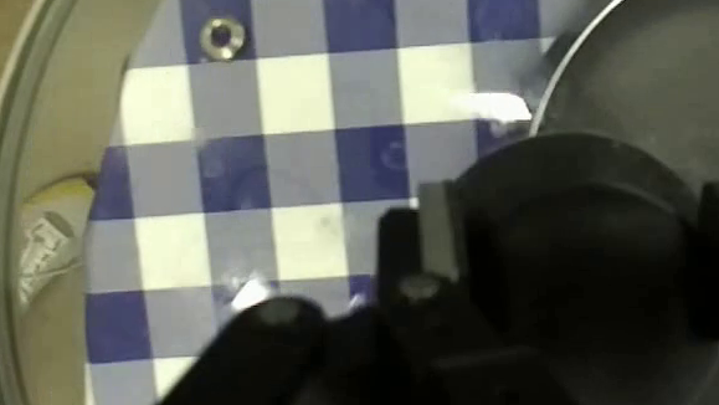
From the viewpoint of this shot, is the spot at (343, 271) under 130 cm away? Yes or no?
yes

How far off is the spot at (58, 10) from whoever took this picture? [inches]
8.3 in

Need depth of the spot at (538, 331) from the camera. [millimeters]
149 mm

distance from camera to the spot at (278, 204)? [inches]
21.4 in

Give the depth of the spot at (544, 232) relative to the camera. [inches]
5.8 in

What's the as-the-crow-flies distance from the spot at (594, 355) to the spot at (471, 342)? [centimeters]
4.6 cm

